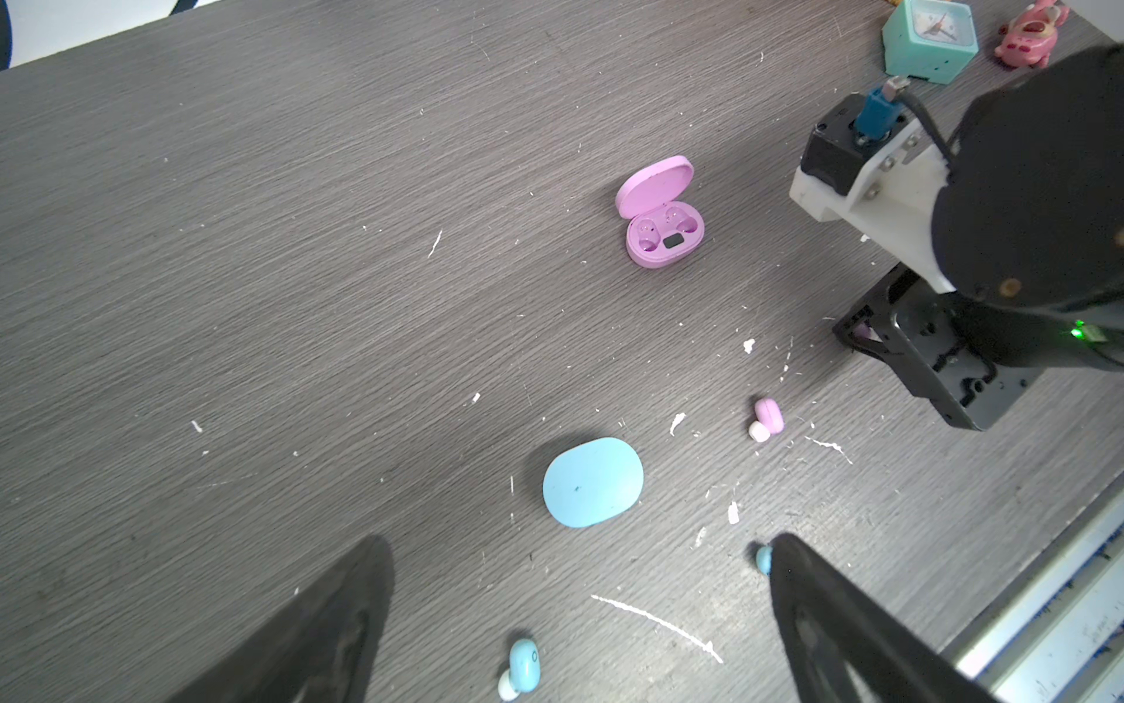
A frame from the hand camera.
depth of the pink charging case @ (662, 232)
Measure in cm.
Its depth is about 28.2 centimeters.
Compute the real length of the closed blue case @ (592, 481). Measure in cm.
5.9 centimeters, roughly.
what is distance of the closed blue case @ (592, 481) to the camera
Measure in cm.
22.1 centimeters from the camera.
